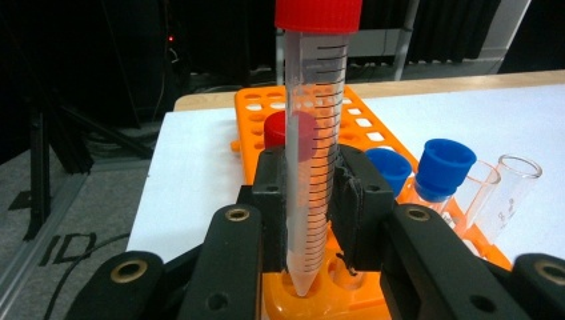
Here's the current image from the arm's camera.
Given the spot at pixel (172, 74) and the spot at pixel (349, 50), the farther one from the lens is the spot at pixel (349, 50).
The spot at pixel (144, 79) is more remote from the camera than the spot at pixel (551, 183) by 1.02 meters.
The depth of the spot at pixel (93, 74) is 1.17 meters.
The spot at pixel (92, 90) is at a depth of 1.20 meters.
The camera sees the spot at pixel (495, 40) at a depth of 2.32 meters.
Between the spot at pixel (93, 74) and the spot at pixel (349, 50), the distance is 1.34 meters.
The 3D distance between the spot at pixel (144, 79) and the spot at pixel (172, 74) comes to 0.14 meters.
